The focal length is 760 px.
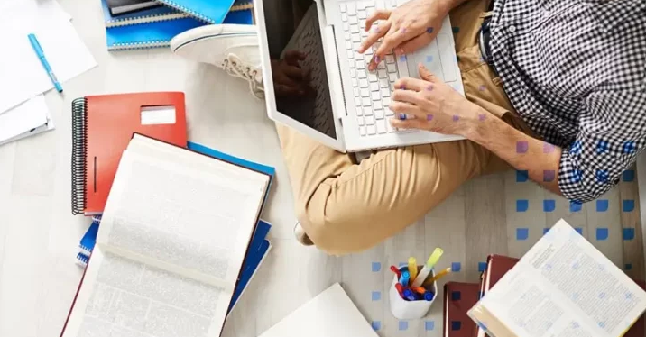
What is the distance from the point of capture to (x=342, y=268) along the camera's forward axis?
1695mm

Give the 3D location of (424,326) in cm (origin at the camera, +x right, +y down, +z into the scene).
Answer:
(22, 34, 167)

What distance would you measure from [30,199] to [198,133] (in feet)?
1.37

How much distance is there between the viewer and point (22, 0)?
1803 millimetres

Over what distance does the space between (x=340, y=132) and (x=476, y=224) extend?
17.8 inches

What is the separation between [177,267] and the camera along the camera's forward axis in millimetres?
1601

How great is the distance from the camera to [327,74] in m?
1.50

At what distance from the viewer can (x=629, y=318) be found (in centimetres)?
142

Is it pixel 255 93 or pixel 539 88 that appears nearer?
pixel 539 88

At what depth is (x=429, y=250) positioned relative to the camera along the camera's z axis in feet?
5.68

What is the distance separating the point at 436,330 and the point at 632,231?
49cm

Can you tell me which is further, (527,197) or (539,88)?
(527,197)

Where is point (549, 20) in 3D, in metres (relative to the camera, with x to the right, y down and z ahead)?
(0.40, -0.27, 1.38)

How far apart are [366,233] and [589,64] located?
52 cm

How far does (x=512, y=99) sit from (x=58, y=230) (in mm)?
1030

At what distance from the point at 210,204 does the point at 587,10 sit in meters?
0.83

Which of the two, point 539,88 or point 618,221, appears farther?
point 618,221

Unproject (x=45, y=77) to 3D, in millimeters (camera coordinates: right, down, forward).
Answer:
(-659, -218, 1756)

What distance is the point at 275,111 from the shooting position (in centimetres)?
133

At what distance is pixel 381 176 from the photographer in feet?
4.88

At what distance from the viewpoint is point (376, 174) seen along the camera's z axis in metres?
1.49
